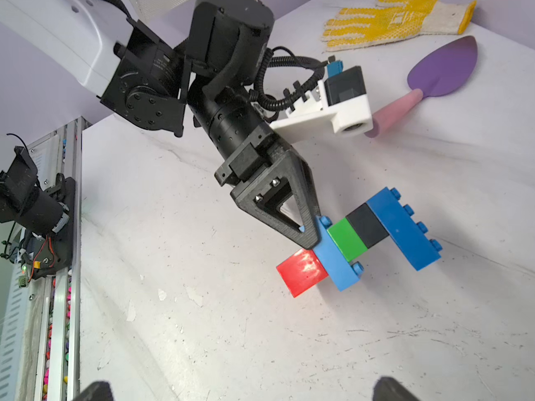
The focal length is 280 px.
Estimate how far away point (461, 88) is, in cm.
38.1
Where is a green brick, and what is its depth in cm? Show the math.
Pixel: (347, 239)
Opposite edges: (336, 223), (358, 256)
Apparent span = √((358 - 336)² + (256 - 223)²) = 40 px
Actual span ≈ 3.2 cm
Distance = focal length × actual span / apparent span = 280 × 3.2 / 40 = 22.4 cm
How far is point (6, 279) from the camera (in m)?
0.479
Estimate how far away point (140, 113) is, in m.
0.279
